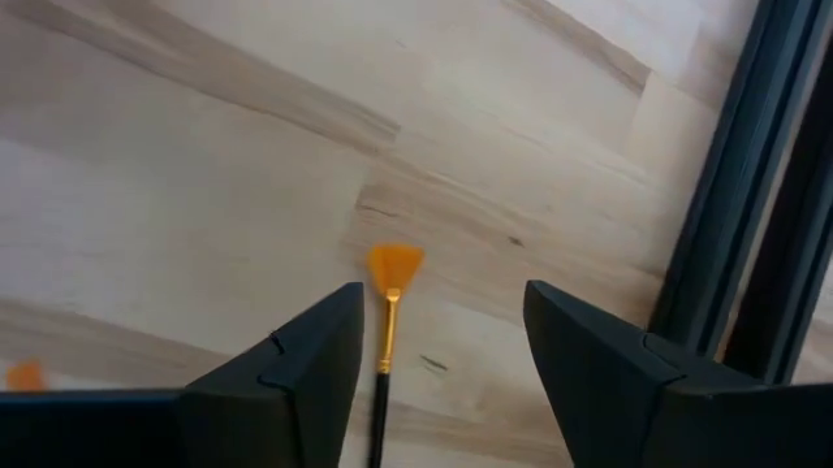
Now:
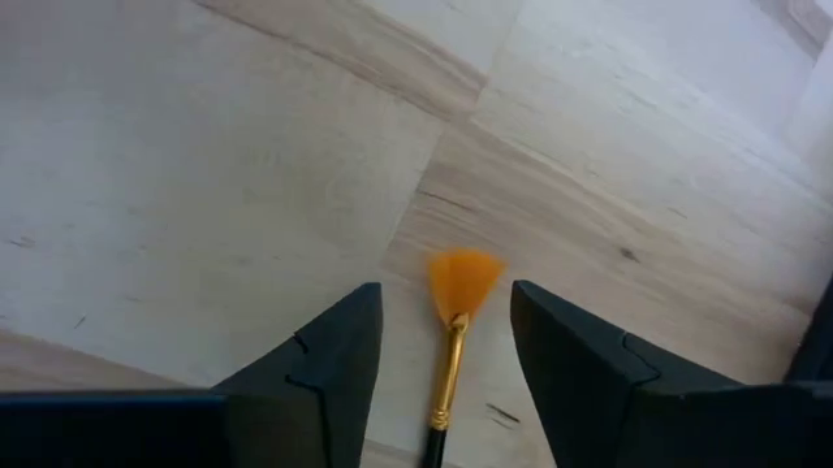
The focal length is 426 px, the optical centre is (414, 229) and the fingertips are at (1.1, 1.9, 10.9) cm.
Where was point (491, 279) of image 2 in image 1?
[416, 264]
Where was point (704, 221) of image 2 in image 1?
[571, 214]
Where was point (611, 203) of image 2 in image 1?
[500, 206]
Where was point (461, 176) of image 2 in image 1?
[387, 193]
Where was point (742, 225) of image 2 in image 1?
[600, 215]
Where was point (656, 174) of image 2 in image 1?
[534, 185]
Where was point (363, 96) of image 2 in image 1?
[314, 143]
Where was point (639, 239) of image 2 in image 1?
[524, 231]
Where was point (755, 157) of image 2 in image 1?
[605, 167]
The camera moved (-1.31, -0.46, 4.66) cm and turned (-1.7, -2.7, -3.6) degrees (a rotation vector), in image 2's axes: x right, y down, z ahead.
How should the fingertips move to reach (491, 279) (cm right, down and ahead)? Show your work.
Match in image 1: (416, 264)
Lens distortion: small
Without the rotation = (416, 264) rotated by (1.7, 2.7, 3.6) degrees = (434, 252)
Parallax in x = 434 - 491 = -57 px
Pixels from centre = 434 - 414 = 20 px
Depth = (focal length * move right - pixels from centre * move ahead) / parallax = (426 * (-1.31) - 20 * 4.66) / (-57) = (-558.06 - 93.2) / (-57) = -651.26 / (-57) = 11.4 cm
Right of the camera = (x - centre x) * depth / focal length = (491 - 414) * 11.4 / 426 = 2.1 cm
Down from the camera = (y - centre y) * depth / focal length = (279 - 229) * 11.4 / 426 = 1.3 cm
From the fingertips = (right, down, depth) - fingertips = (2.1, 1.3, 11.4) - (1.1, 1.9, 10.9) = (1.0, -0.6, 0.5) cm
If I closed now, would that point be between the fingertips? maybe
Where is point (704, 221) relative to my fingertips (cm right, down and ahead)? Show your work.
Match in image 1: (571, 214)
Lens distortion: small
Without the rotation = (571, 214) rotated by (1.7, 2.7, 3.6) degrees = (595, 212)
Parallax in x = 595 - 704 = -109 px
Pixels from centre = 595 - 414 = 181 px
Depth = (focal length * move right - pixels from centre * move ahead) / parallax = (426 * (-1.31) - 181 * 4.66) / (-109) = (-558.06 - 843.46) / (-109) = -1401.52 / (-109) = 12.9 cm
Right of the camera: about 9.0 cm
Down from the camera: about -0.2 cm
From the fingertips = (right, down, depth) - fingertips = (9.0, -0.2, 12.9) - (1.1, 1.9, 10.9) = (7.9, -2.1, 2.0) cm
If I closed now, would that point be between the fingertips? no
